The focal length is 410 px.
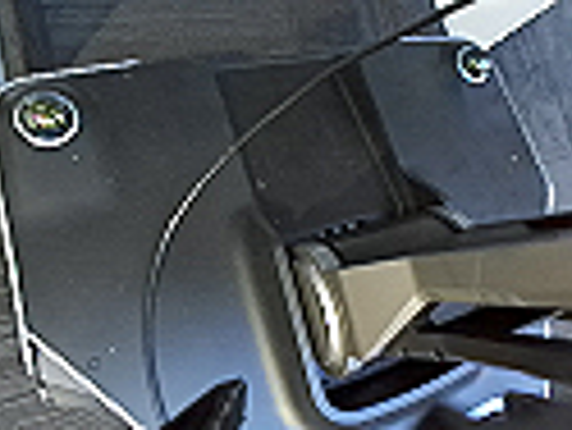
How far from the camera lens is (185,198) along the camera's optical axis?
42.1cm

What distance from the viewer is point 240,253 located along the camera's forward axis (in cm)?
41.9

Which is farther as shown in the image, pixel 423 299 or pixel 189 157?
pixel 189 157

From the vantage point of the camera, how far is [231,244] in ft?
1.376

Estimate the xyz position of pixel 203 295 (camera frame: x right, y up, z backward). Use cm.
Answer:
(-8.0, -7.8, -39.8)

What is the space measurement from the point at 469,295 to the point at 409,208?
28.5 cm

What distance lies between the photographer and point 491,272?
0.212 m

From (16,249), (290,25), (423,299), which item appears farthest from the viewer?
(290,25)

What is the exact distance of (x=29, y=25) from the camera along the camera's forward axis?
26.61 inches

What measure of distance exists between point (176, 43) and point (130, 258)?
508mm

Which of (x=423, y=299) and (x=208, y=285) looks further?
(x=208, y=285)

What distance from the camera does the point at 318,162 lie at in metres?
0.513

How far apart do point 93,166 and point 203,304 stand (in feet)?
0.559

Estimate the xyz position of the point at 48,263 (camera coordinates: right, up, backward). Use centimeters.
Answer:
(-21.2, -4.3, -36.9)

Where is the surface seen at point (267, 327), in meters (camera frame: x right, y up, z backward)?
(-0.018, -0.111, -0.402)

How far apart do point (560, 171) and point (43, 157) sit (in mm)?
1136

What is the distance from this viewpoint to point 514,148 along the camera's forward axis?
0.578 metres

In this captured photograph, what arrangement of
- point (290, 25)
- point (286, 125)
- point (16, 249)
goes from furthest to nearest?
point (290, 25) → point (286, 125) → point (16, 249)

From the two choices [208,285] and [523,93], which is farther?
[523,93]

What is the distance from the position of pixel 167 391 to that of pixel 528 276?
1.016 ft

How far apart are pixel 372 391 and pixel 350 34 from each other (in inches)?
28.82

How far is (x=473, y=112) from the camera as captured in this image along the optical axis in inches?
22.67

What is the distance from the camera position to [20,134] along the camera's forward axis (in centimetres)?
38.8
